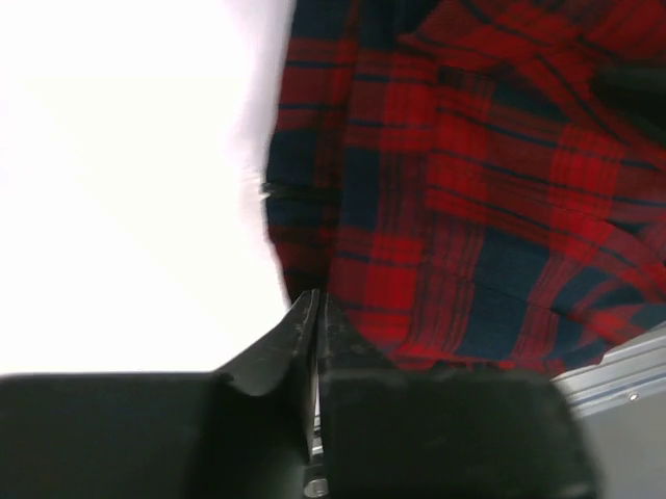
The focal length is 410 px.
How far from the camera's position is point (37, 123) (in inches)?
7.55

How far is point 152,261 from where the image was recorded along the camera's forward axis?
24.1 centimetres

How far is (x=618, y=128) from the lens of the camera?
0.186 meters

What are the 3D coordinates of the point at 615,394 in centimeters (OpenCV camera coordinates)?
(29.4, 14.6, 42.3)

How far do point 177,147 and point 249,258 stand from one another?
78 millimetres

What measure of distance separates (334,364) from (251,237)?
0.175 m

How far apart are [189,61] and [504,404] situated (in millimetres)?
207

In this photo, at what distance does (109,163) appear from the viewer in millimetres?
208

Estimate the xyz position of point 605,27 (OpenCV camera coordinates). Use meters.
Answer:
(0.082, -0.070, 0.123)

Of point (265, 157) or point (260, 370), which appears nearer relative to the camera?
point (260, 370)

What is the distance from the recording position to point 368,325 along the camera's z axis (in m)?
0.173

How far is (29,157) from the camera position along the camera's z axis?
0.651 ft

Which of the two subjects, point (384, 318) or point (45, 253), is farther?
point (45, 253)

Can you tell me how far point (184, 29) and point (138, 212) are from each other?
97mm

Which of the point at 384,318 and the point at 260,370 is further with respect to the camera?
the point at 384,318

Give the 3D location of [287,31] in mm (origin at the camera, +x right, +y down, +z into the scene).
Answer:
(-23, -107, 193)

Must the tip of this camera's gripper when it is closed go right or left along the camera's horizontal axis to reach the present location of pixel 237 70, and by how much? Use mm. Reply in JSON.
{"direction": "left", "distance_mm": 42}

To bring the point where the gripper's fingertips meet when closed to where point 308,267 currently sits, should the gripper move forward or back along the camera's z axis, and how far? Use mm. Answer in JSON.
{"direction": "forward", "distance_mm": 38}

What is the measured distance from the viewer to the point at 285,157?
0.200m

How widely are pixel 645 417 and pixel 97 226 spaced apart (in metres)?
0.577

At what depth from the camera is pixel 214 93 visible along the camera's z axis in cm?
20.1

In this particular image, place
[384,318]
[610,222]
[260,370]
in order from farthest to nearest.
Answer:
[610,222] → [384,318] → [260,370]

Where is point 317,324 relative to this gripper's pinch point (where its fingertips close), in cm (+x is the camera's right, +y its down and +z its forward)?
(0.1, 0.2, -4.0)

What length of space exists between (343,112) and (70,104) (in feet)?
0.425

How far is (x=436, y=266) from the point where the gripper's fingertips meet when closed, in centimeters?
6.4

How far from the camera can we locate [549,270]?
0.700 ft

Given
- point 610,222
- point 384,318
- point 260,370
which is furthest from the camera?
point 610,222
